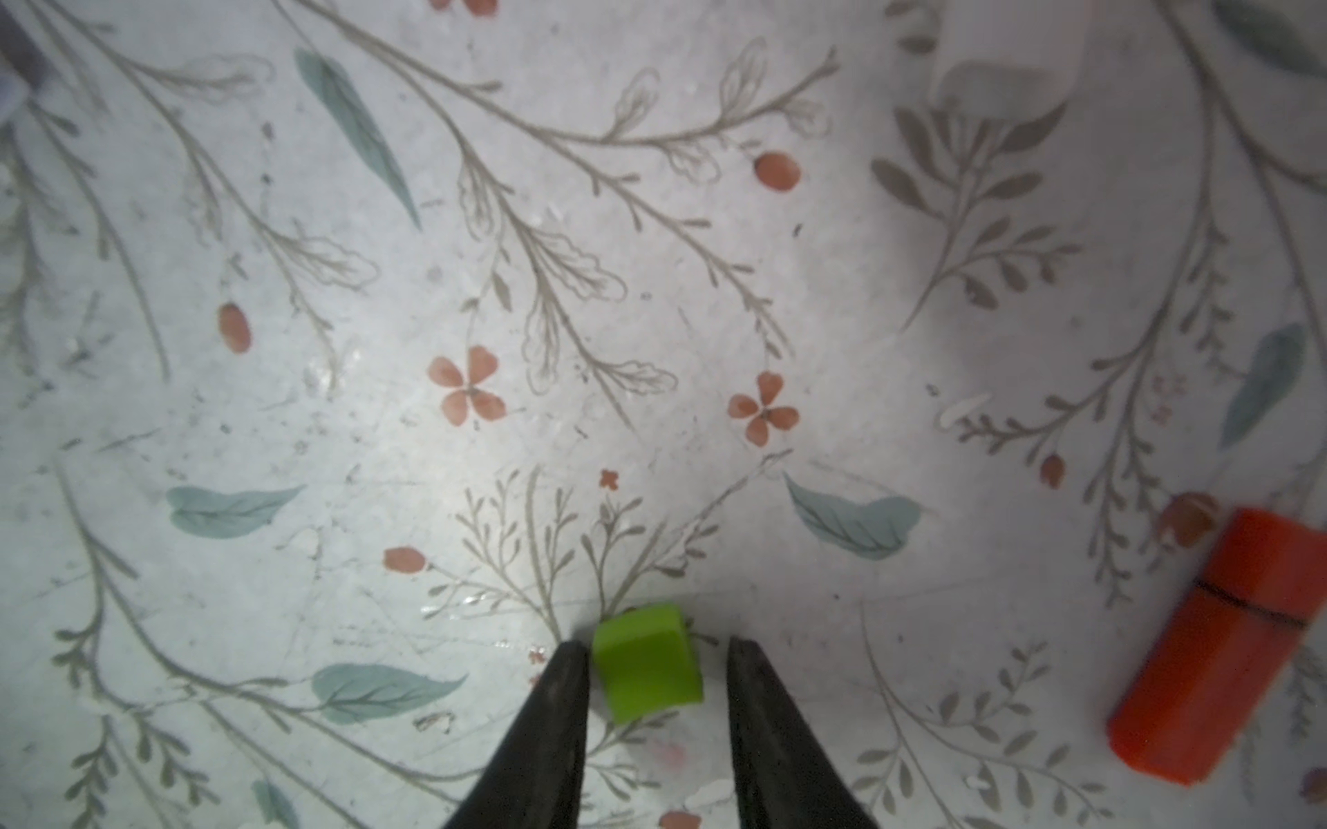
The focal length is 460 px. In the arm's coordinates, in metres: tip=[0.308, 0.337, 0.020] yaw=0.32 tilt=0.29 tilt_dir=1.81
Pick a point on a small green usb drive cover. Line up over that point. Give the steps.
Small green usb drive cover: at (646, 670)
Where the gripper would land: (661, 670)
Offset right in the picture ≈ -0.003 m
Offset up in the picture ≈ 0.005 m
Picture right, in the arm's axes = (cos(yaw), sin(yaw)) = (cos(0.32), sin(0.32)) = (0.949, 0.315)
Picture up, in the arm's axes = (-sin(yaw), cos(yaw)) = (-0.315, 0.949)
Move = offset right × picture right + offset up × picture up = -0.003 × (0.949, 0.315) + 0.005 × (-0.315, 0.949) = (-0.004, 0.004) m
New position = tip + move = (0.308, 0.337) + (-0.004, 0.004) = (0.304, 0.341) m
Length of the move = √((-0.004)² + 0.004²) = 0.006 m
Lined up to begin with (within 0.02 m)? 0.006 < 0.02, so yes
